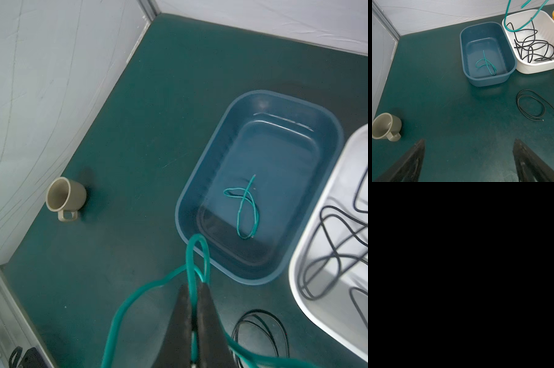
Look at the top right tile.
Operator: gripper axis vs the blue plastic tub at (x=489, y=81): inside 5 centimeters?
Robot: no
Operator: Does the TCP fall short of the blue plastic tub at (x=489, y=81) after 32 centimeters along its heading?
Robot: no
